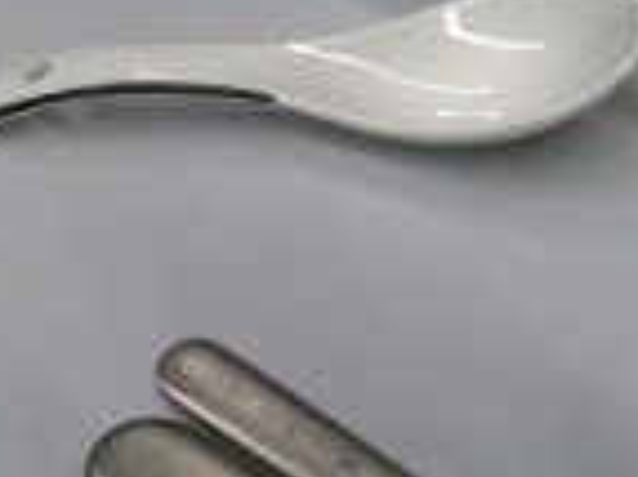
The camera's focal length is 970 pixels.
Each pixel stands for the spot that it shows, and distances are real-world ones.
Based on this photo, what's the distance between the point at (399, 349) and the point at (600, 33)? Answer: About 7.0 cm.
Distance, the point at (109, 104) to the point at (243, 251)? Answer: About 5.3 cm.
The point at (399, 242) — depth? Answer: About 17.5 cm.
What's the camera-distance offset of the point at (109, 104) beyond the point at (243, 251)? Answer: About 3.0 cm.
How much distance lies between the point at (185, 220) and the point at (345, 296), point to point? Answer: About 3.5 cm.
Estimate the camera's range to the point at (399, 349). Answer: About 15.9 cm.
What distance separates the point at (185, 220) from the camera? Answer: About 18.0 cm.
